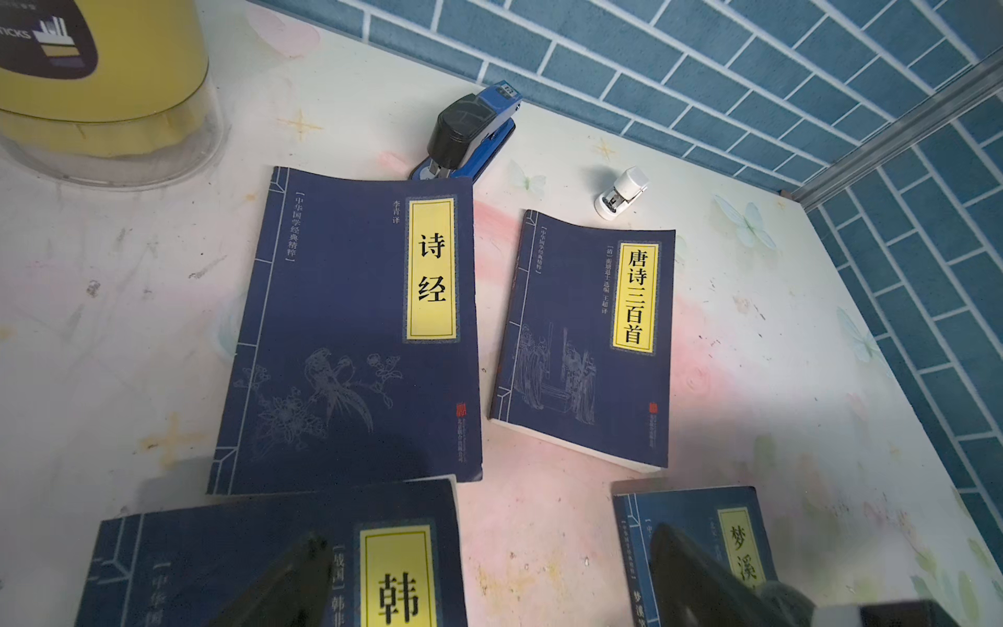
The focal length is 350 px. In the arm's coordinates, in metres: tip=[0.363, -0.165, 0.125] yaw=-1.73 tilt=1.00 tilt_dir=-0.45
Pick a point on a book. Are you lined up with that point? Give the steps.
Book: pixel (353, 403)
Where the gripper would land, going straight down: (439, 531)
Error right in the image ~ -0.035 m
Error up in the image ~ 0.056 m
Image right, in the arm's axes = (cos(yaw), sin(yaw)) = (cos(-1.73), sin(-1.73)) = (-0.159, -0.987)
Image up, in the arm's axes = (-sin(yaw), cos(yaw)) = (0.987, -0.159)
Move = error right * image right + error up * image up = -0.035 * (-0.159, -0.987) + 0.056 * (0.987, -0.159) = (0.061, 0.026) m
New position = tip + move = (0.363, -0.165) + (0.061, 0.026) = (0.424, -0.139) m
Distance to move = sqrt(0.061**2 + 0.026**2) = 0.066 m
Lined up (within 0.02 m)? 0.066 >= 0.02, so no
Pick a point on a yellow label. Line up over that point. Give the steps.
Yellow label: pixel (395, 560)
Where the gripper would land, going straight down: (439, 531)
Error right in the image ~ -0.014 m
Error up in the image ~ -0.009 m
Image right, in the arm's axes = (cos(yaw), sin(yaw)) = (cos(-1.73), sin(-1.73)) = (-0.159, -0.987)
Image up, in the arm's axes = (-sin(yaw), cos(yaw)) = (0.987, -0.159)
Move = error right * image right + error up * image up = -0.014 * (-0.159, -0.987) + (-0.009) * (0.987, -0.159) = (-0.007, 0.015) m
New position = tip + move = (0.363, -0.165) + (-0.007, 0.015) = (0.356, -0.150) m
Distance to move = sqrt((-0.007)**2 + 0.015**2) = 0.017 m
Lined up already (within 0.02 m)? 0.017 < 0.02, so yes
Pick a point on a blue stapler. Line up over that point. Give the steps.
Blue stapler: pixel (475, 125)
Where the gripper would land, going straight down: (439, 531)
Error right in the image ~ 0.011 m
Error up in the image ~ 0.232 m
Image right, in the arm's axes = (cos(yaw), sin(yaw)) = (cos(-1.73), sin(-1.73)) = (-0.159, -0.987)
Image up, in the arm's axes = (-sin(yaw), cos(yaw)) = (0.987, -0.159)
Move = error right * image right + error up * image up = 0.011 * (-0.159, -0.987) + 0.232 * (0.987, -0.159) = (0.227, -0.048) m
New position = tip + move = (0.363, -0.165) + (0.227, -0.048) = (0.590, -0.213) m
Distance to move = sqrt(0.227**2 + (-0.048)**2) = 0.232 m
Lined up already (within 0.02 m)? 0.232 >= 0.02, so no
